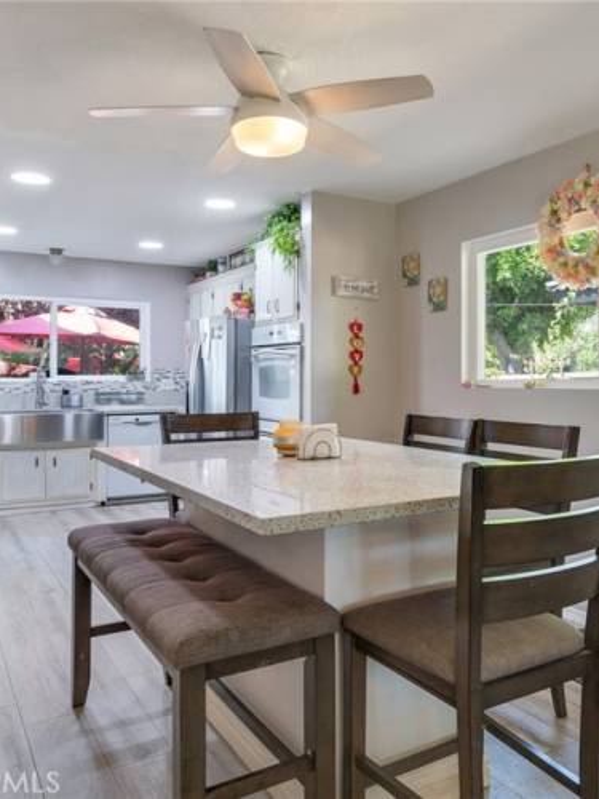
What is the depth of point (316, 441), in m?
2.10
